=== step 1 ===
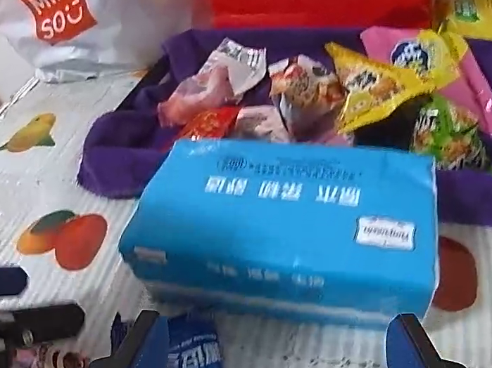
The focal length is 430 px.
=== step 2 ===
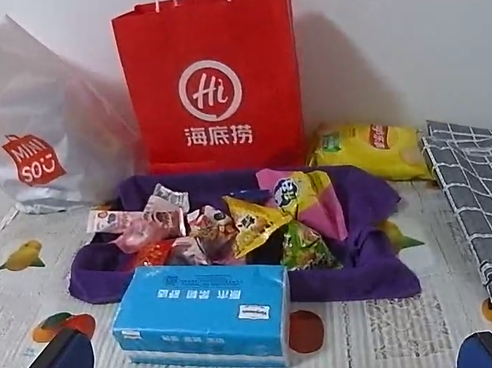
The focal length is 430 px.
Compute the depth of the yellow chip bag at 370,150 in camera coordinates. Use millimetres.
600
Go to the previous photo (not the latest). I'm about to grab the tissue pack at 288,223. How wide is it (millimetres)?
92
